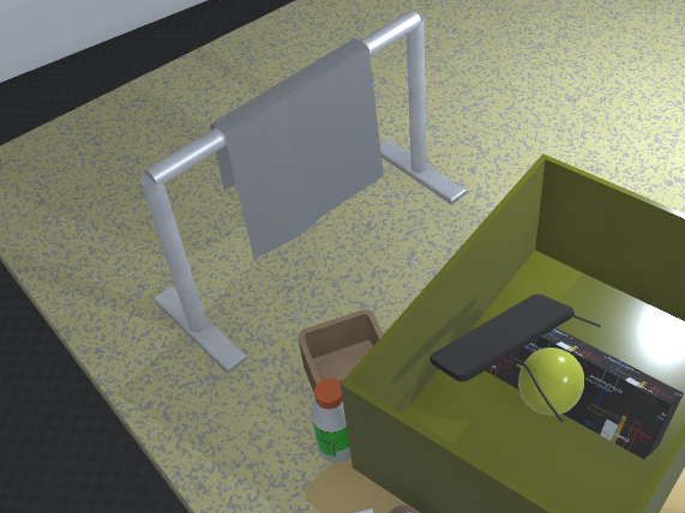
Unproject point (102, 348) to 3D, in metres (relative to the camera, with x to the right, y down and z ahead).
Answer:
(-0.302, 0.115, 1.186)

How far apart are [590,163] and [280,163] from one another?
50.0 centimetres

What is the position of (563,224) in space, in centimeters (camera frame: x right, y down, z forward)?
(28.0, -4.0, 115.9)

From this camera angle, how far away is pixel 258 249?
1.16m

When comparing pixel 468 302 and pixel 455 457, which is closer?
pixel 455 457

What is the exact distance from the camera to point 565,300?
3.837ft

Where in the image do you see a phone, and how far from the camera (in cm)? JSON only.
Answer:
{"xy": [500, 337], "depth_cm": 98.5}

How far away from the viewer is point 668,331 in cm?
112.5

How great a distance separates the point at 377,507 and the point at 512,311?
26.1 centimetres

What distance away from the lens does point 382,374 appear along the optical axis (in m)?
0.98

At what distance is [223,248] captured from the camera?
1.28 m

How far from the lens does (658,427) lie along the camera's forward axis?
3.155ft

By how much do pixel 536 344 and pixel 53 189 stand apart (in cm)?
76.4

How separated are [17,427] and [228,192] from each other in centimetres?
115.5

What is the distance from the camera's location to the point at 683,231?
1.04 meters

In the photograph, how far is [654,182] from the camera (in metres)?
1.30
